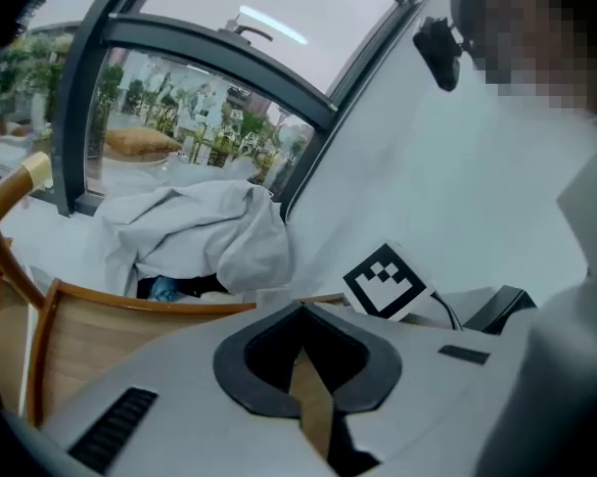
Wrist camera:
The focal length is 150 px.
Q1. Checking: how far is the spot at (320, 120) from my camera right now?
A1. 45.6 cm

Q2. What's the distance from my viewpoint to the spot at (403, 265)?
A2. 11.5 cm

Q3. Tell me how far it is between the spot at (176, 267) and the spot at (403, 265).
A3. 44.8 cm

Q4. Is the spot at (199, 267) less than 60 cm out from the lens? (Y/N)
A4. Y

